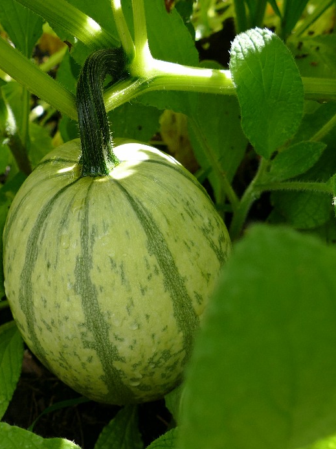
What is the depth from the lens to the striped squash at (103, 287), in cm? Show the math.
Edges: (116, 140), (116, 404)
Actual size across the view: about 14.9 cm
Apparent size = 404 - 140 = 264 px
Focal length: about 770 px
Distance from the camera = focal length * actual size / apparent size = 770 * 14.9 / 264 = 43.5 cm
